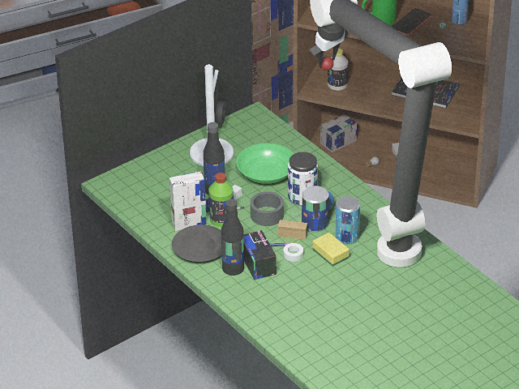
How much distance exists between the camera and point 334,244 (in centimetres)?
496.4

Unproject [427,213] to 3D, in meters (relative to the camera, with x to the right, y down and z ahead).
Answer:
(0.578, 0.065, 6.257)

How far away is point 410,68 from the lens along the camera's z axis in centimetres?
444.6

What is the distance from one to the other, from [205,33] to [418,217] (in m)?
0.896

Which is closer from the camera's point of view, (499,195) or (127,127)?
(127,127)

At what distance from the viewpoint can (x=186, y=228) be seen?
5050 mm

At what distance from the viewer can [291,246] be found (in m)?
4.983

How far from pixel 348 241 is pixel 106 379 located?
1.064 metres

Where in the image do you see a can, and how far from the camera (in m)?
[315,207], 4.997 m

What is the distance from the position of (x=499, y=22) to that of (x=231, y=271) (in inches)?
59.41

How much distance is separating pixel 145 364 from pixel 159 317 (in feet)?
0.636

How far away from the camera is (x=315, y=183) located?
510.9 centimetres

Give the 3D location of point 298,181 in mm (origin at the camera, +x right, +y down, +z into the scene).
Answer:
(110, -37, 5084)

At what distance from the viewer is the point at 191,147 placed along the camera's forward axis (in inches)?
210.09

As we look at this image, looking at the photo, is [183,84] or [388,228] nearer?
[388,228]

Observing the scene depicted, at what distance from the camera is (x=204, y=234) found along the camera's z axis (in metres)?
5.043

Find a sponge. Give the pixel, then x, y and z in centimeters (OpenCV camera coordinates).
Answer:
[331,249], at (19.5, 14.9, 494.9)

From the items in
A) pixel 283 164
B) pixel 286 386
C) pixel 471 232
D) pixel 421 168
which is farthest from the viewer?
pixel 471 232

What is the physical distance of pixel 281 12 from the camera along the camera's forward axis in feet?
20.769
